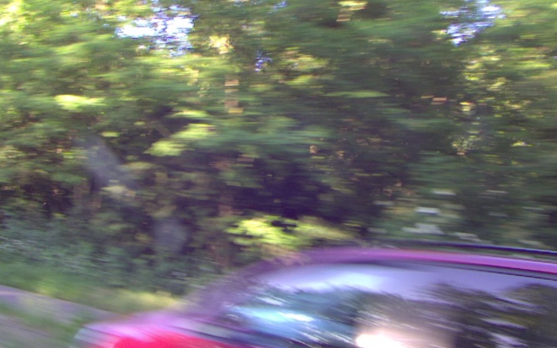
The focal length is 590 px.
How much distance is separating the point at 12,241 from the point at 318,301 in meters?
12.1

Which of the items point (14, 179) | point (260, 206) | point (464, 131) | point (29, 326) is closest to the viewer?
point (29, 326)

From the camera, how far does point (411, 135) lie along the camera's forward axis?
1169 centimetres

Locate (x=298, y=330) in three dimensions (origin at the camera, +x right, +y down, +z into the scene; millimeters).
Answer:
(111, 858, 3275)

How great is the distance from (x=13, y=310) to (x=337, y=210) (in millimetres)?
7112

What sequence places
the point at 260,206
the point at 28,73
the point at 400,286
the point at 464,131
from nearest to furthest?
the point at 400,286
the point at 464,131
the point at 28,73
the point at 260,206

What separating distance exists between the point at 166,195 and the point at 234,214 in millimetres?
1626

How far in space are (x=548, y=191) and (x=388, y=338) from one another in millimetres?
12927

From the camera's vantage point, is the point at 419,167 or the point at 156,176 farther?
the point at 156,176

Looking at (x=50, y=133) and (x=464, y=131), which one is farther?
(x=50, y=133)

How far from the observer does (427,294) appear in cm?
273

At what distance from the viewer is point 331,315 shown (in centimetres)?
441

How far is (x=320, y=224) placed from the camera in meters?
13.6

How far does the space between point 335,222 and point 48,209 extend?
982 centimetres

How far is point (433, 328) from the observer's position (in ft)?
9.31

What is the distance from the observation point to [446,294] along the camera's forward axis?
9.09 ft

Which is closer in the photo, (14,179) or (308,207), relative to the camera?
(308,207)

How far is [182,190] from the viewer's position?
12960 millimetres

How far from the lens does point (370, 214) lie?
13120 mm

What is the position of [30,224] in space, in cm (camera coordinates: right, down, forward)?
(-696, 136, 1592)

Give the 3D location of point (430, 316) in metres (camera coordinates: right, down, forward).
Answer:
(0.67, 0.60, 2.57)

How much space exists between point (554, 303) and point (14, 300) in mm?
10092

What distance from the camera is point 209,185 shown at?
1264 centimetres
